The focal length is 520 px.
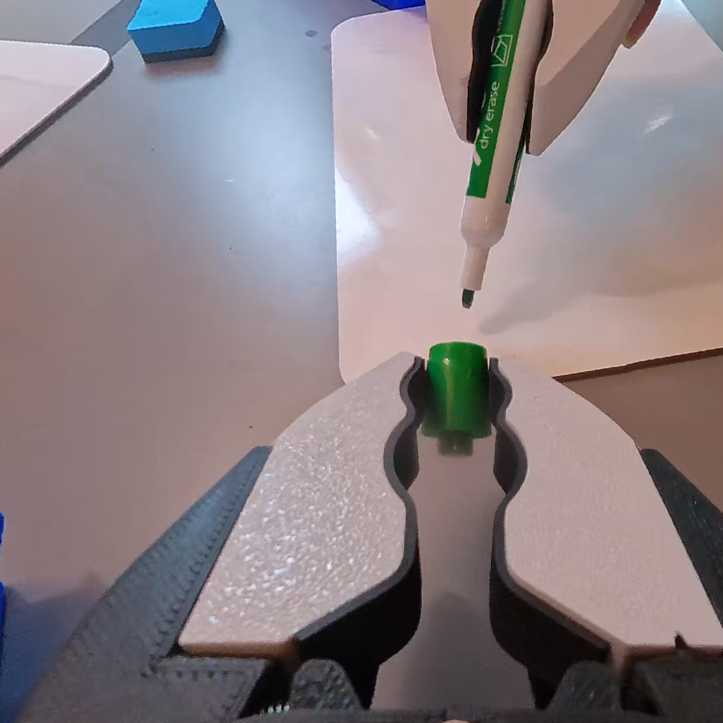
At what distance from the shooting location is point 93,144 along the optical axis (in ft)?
1.171

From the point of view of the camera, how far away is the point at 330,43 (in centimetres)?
38.1

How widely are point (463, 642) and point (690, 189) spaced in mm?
222

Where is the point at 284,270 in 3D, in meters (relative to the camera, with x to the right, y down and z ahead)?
(-0.031, -0.040, 0.256)

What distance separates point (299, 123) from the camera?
0.328m

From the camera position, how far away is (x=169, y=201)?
30.6 cm

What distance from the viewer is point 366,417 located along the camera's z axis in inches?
4.08

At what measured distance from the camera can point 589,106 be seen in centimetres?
28.0

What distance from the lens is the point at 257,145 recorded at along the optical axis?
1.062 feet

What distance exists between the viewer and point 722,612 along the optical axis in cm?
5.7

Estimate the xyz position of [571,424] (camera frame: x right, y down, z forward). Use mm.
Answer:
(41, 12, 95)

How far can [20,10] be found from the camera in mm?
507

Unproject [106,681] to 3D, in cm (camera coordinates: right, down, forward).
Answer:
(-2.8, 3.7, 6.3)
